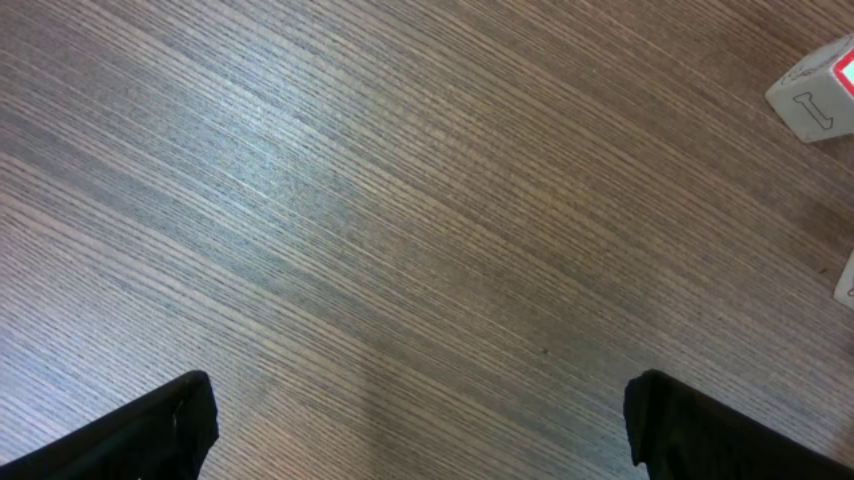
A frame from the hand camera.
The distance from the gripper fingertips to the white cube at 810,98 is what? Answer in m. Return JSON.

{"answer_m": 0.200}

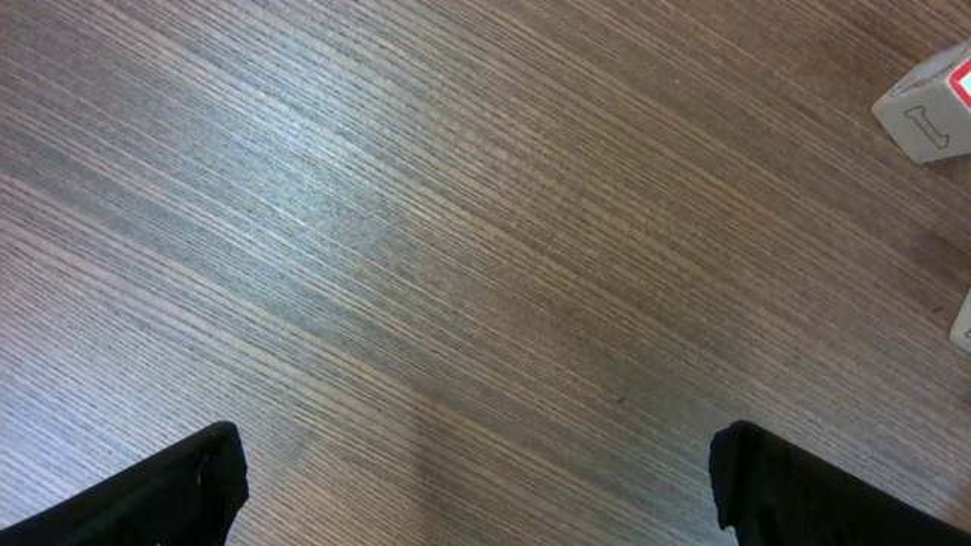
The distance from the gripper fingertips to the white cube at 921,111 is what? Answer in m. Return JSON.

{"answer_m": 0.200}

